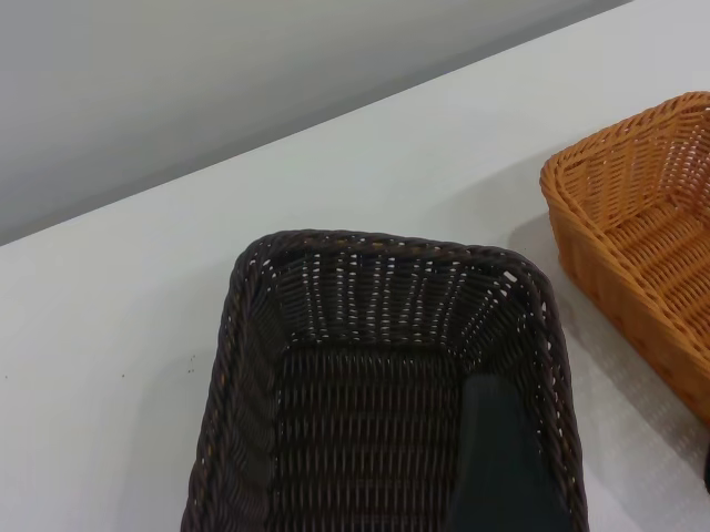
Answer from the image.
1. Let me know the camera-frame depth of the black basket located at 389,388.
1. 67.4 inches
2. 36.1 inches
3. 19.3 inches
3. 19.3 inches
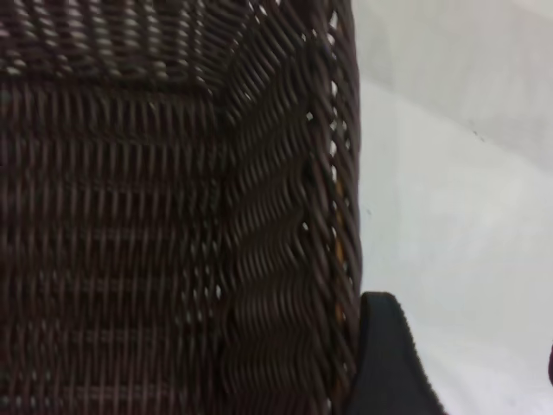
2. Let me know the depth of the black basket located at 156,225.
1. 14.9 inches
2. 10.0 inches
2. 10.0 inches
